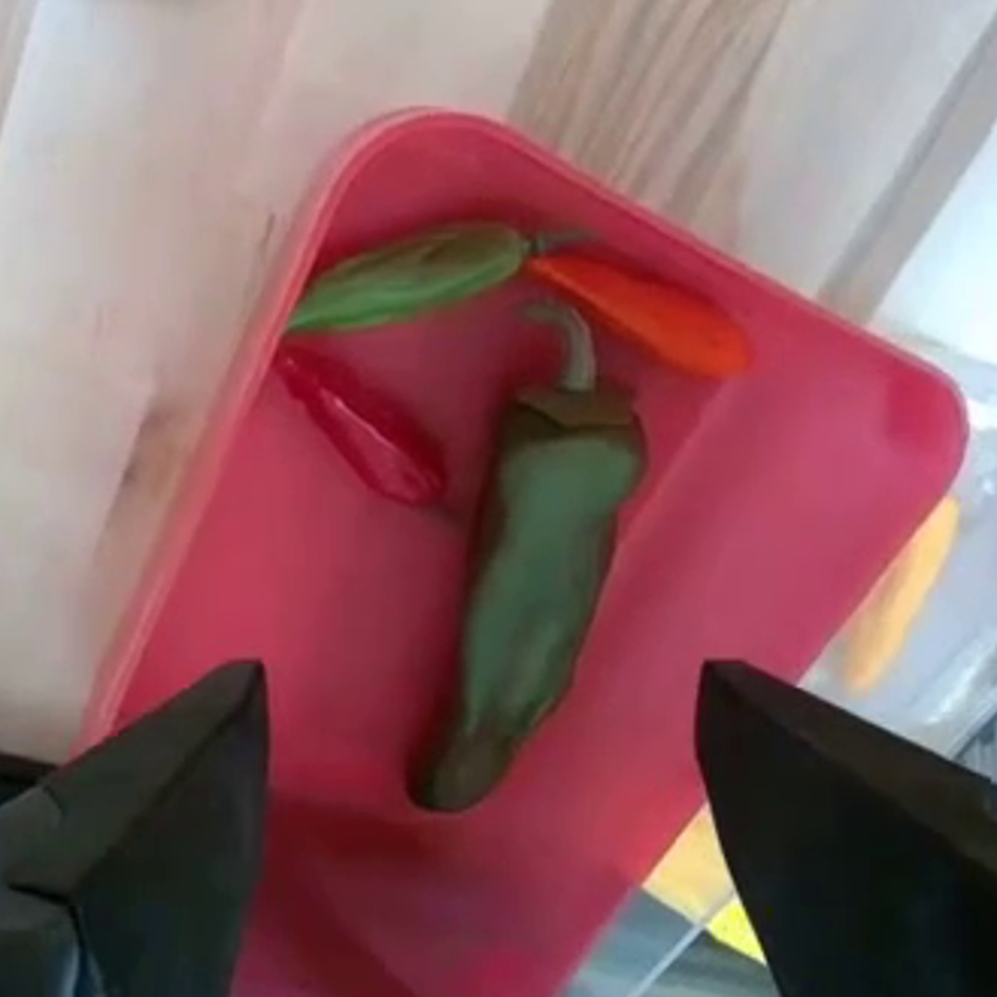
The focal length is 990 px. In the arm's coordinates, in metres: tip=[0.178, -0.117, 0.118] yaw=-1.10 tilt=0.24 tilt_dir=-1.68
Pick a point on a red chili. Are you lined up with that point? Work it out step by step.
Red chili: at (362, 434)
Going straight down, the gripper lands at: (332, 380)
Error right in the picture: about 0.006 m
Error up in the picture: about -0.012 m
Picture right, in the arm's axes = (cos(yaw), sin(yaw)) = (cos(-1.10), sin(-1.10)) = (0.454, -0.891)
Picture up, in the arm's axes = (-sin(yaw), cos(yaw)) = (0.891, 0.454)
Move = error right * picture right + error up * picture up = 0.006 * (0.454, -0.891) + (-0.012) * (0.891, 0.454) = (-0.008, -0.011) m
Target = tip + move = (0.178, -0.117) + (-0.008, -0.011) = (0.170, -0.128) m
Distance to move = sqrt((-0.008)^2 + (-0.011)^2) = 0.014 m
Lined up (within 0.02 m)? 0.014 < 0.02, so yes
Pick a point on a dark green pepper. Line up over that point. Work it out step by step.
Dark green pepper: at (522, 592)
Going straight down, the gripper lands at: (332, 380)
Error right in the picture: about 0.037 m
Error up in the picture: about -0.042 m
Picture right, in the arm's axes = (cos(yaw), sin(yaw)) = (cos(-1.10), sin(-1.10)) = (0.454, -0.891)
Picture up, in the arm's axes = (-sin(yaw), cos(yaw)) = (0.891, 0.454)
Move = error right * picture right + error up * picture up = 0.037 * (0.454, -0.891) + (-0.042) * (0.891, 0.454) = (-0.021, -0.052) m
Target = tip + move = (0.178, -0.117) + (-0.021, -0.052) = (0.157, -0.169) m
Distance to move = sqrt((-0.021)^2 + (-0.052)^2) = 0.056 m
Already lined up (within 0.02 m)? 0.056 >= 0.02, so no
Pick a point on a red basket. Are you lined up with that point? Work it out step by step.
Red basket: at (295, 619)
Going straight down, the gripper lands at: (332, 380)
Error right in the picture: about -0.010 m
Error up in the picture: about -0.064 m
Picture right, in the arm's axes = (cos(yaw), sin(yaw)) = (cos(-1.10), sin(-1.10)) = (0.454, -0.891)
Picture up, in the arm's axes = (-sin(yaw), cos(yaw)) = (0.891, 0.454)
Move = error right * picture right + error up * picture up = -0.010 * (0.454, -0.891) + (-0.064) * (0.891, 0.454) = (-0.062, -0.020) m
Target = tip + move = (0.178, -0.117) + (-0.062, -0.020) = (0.116, -0.137) m
Distance to move = sqrt((-0.062)^2 + (-0.020)^2) = 0.065 m
Lined up (within 0.02 m)? 0.065 >= 0.02, so no
